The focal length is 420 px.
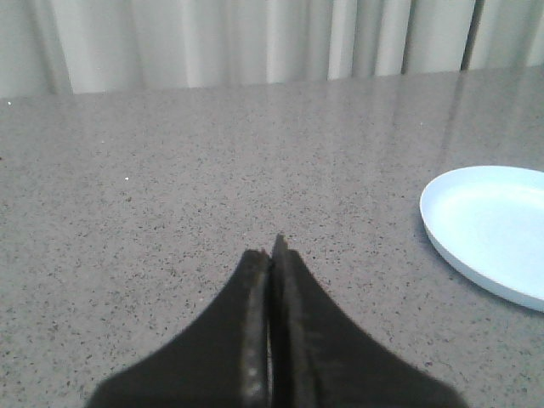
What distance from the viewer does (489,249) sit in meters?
0.344

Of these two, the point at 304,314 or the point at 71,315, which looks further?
the point at 71,315

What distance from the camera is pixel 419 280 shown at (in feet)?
1.046

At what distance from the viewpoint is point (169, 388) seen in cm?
5.7

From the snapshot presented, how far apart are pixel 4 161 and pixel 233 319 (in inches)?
19.87

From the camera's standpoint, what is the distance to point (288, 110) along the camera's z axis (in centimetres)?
61.0

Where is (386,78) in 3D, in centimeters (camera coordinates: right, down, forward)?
(19.6, -18.4, 72.3)

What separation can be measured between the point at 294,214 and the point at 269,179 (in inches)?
2.67

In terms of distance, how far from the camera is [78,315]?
0.292 metres

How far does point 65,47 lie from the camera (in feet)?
2.101

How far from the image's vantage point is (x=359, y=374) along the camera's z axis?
6.4 centimetres

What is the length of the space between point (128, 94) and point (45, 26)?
151 millimetres

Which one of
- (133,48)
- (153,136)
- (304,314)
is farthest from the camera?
(133,48)

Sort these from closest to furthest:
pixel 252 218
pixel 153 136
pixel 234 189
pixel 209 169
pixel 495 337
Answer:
1. pixel 495 337
2. pixel 252 218
3. pixel 234 189
4. pixel 209 169
5. pixel 153 136

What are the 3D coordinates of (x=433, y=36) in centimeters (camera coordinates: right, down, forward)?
(27.9, -25.8, 73.1)

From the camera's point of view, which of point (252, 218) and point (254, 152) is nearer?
point (252, 218)

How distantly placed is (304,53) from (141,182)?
15.65 inches

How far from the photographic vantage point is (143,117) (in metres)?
0.591

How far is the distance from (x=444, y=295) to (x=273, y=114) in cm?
36.6

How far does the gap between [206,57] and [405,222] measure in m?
0.447

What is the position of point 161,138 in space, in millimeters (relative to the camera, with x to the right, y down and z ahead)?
(-142, -60, 534)

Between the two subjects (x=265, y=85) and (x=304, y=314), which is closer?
(x=304, y=314)

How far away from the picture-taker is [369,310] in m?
0.294
